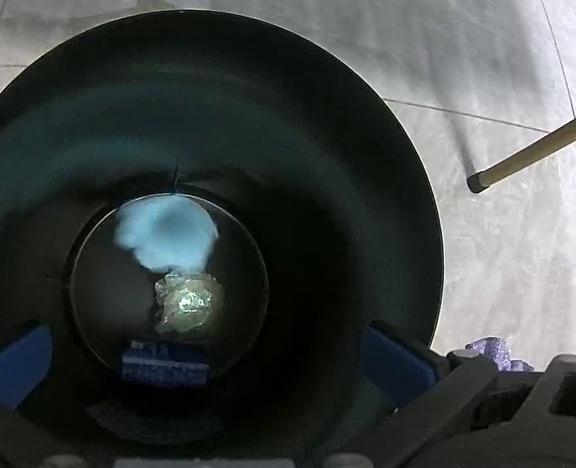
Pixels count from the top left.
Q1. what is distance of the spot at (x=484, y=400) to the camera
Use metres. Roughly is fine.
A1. It's 0.09 metres away.

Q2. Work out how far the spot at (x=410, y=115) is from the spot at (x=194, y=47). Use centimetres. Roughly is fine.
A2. Estimated: 39 centimetres.

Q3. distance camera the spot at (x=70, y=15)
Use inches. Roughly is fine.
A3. Roughly 18 inches.

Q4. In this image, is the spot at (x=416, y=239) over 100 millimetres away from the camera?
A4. Yes.

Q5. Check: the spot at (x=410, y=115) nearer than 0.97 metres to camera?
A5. Yes.

